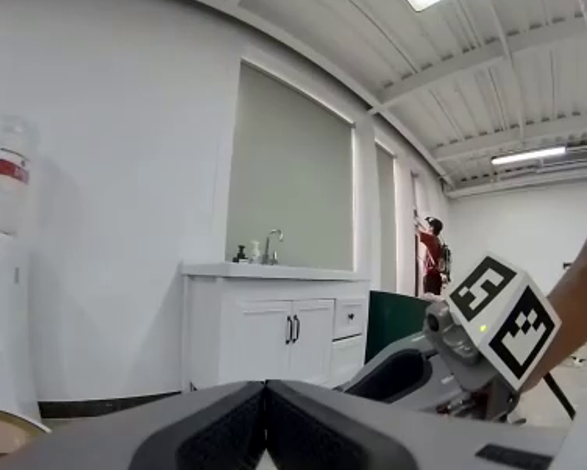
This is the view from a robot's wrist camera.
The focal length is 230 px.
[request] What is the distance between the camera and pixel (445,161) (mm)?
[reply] About 3881 mm from the camera.
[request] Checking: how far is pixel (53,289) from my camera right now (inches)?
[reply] I'd say 29.1 in.
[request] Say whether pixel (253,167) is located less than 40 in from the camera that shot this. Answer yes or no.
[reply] No.
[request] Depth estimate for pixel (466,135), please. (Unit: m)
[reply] 3.189 m, roughly.
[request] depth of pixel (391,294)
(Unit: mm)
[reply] Looks like 1537 mm.
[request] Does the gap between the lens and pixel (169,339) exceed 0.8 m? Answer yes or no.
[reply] Yes.
